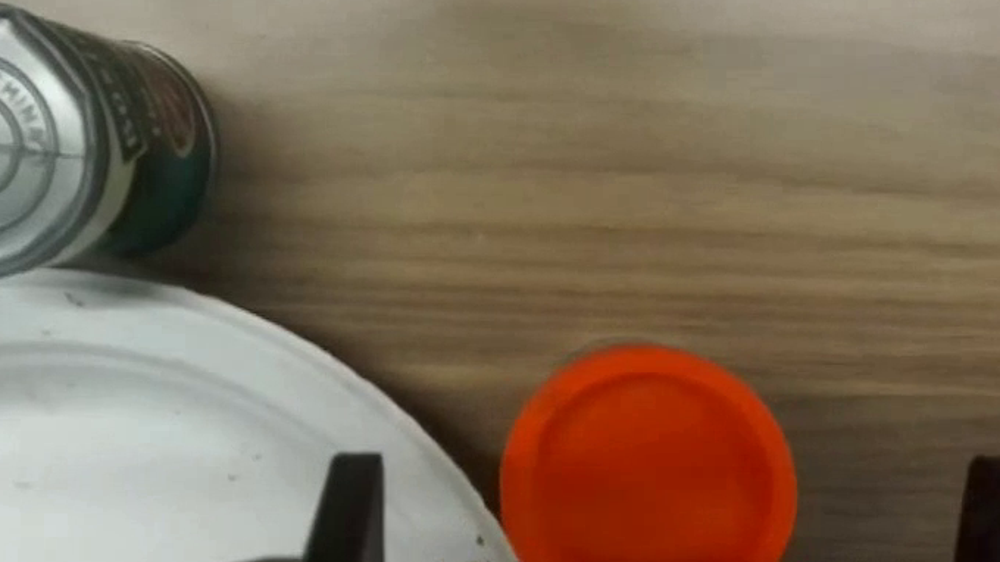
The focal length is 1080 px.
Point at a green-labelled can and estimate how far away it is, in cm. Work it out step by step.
Position in the image: (27, 136)
Edge pixels: (5, 4), (46, 264)
Size in pixels = √((46 − 5)² + (264 − 4)²) = 263 px
True size ≈ 4.2 cm
Distance from the camera = focal length × true size / size in pixels = 1080 × 4.2 / 263 = 17.2 cm
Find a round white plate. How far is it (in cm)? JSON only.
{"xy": [38, 442], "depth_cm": 24.9}
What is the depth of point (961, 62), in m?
0.22
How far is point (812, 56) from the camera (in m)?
0.22
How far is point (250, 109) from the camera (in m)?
0.23
